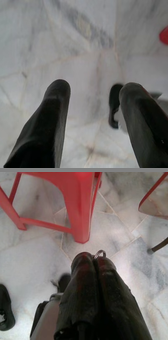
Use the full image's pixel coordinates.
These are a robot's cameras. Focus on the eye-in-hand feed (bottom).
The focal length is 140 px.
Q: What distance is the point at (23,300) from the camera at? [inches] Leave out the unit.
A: 24.8
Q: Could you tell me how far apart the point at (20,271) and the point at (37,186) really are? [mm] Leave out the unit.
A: 408
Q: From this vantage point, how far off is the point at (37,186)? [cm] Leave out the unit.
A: 67.7
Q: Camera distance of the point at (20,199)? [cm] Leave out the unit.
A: 67.0
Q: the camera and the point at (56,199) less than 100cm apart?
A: yes
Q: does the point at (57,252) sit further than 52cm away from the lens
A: yes
